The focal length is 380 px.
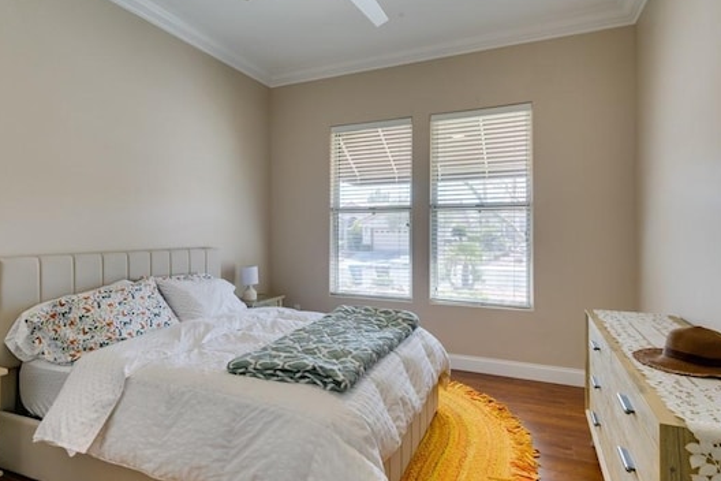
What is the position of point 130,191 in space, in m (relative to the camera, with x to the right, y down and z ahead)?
(-1.72, -0.37, 2.86)

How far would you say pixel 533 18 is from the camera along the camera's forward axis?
9.92 ft

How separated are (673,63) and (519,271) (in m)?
1.81

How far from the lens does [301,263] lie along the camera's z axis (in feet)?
13.9

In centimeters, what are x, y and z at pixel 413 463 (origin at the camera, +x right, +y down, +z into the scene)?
(29, 121, 211)

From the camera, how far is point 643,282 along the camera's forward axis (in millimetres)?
2788

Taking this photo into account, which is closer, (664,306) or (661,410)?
(661,410)

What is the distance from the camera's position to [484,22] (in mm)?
3091

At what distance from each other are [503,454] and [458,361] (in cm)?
133

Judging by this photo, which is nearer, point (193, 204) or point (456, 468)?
point (456, 468)

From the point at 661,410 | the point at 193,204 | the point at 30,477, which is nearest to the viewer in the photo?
the point at 661,410

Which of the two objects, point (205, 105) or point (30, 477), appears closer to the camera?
point (30, 477)

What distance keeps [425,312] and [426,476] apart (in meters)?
1.76

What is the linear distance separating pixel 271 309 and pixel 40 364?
4.36ft

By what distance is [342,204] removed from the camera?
4078 millimetres

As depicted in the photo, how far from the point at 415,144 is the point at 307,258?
1684 mm

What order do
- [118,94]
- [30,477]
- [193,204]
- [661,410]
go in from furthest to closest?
1. [193,204]
2. [118,94]
3. [30,477]
4. [661,410]

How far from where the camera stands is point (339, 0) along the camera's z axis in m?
2.83

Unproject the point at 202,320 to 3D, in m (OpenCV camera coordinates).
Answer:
(-1.02, 0.51, 2.50)

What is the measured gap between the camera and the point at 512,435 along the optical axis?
2415 mm

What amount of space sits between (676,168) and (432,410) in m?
2.04

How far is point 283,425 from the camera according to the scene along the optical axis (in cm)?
144

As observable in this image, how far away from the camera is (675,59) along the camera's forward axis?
7.03ft
